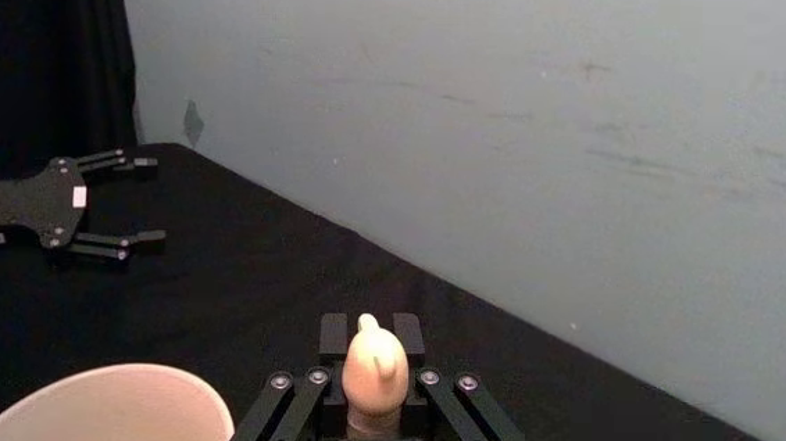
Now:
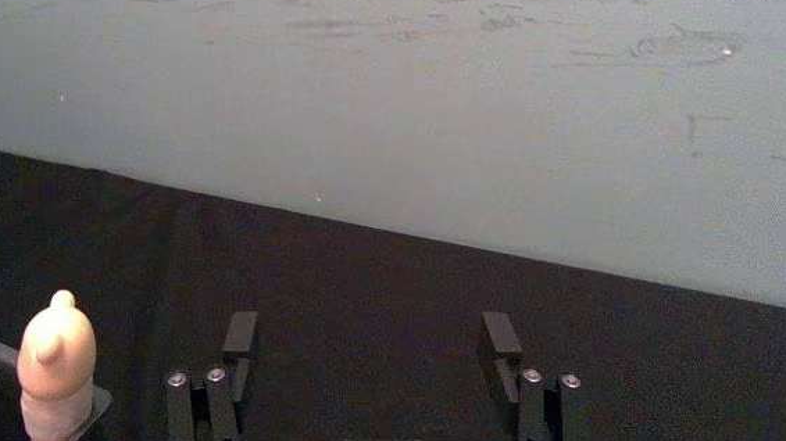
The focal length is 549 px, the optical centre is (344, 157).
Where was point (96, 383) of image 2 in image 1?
out of view
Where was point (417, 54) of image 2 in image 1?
[741, 216]
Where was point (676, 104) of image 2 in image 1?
out of view
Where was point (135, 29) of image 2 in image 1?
[424, 119]
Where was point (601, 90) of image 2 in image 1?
out of view
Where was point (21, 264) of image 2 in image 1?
[287, 310]
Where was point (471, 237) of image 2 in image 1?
[764, 429]
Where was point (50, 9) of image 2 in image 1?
[349, 84]
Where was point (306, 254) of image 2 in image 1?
[559, 385]
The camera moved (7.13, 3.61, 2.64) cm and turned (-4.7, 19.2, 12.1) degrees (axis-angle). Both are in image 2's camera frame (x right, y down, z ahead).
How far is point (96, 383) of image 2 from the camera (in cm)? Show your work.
Same point in image 1: out of view, so can't triangulate
Depth ~ 31.1 cm
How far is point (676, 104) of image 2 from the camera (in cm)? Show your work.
Same point in image 1: out of view, so can't triangulate
Depth ~ 30.9 cm
